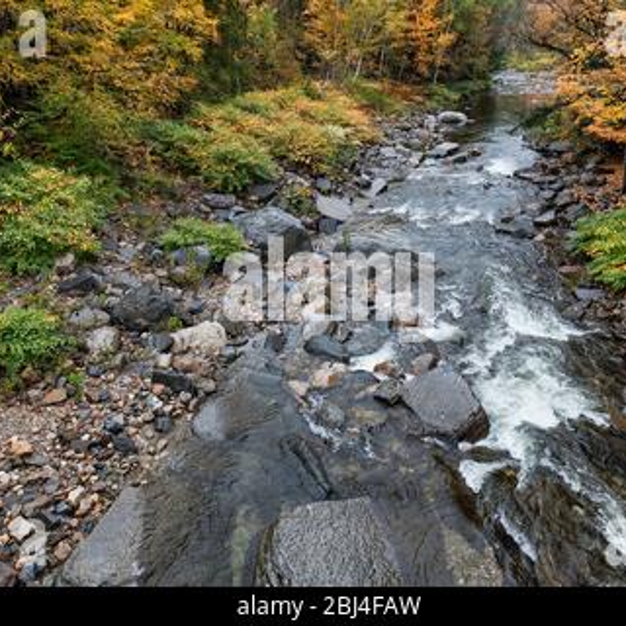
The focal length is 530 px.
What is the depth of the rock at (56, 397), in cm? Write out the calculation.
Endpoints: (42, 398), (67, 395)
True size ≈ 33.0 cm
Size in pixels = √((67 - 42)² + (398 - 395)²) = 25 px
Distance from the camera = focal length × true size / size in pixels = 530 × 33.0 / 25 = 699.6 cm
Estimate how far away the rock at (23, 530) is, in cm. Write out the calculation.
Endpoints: (12, 537), (29, 519)
True size ≈ 24.1 cm
Size in pixels = √((29 - 12)² + (537 - 519)²) = 25 px
Distance from the camera = focal length × true size / size in pixels = 530 × 24.1 / 25 = 510.9 cm
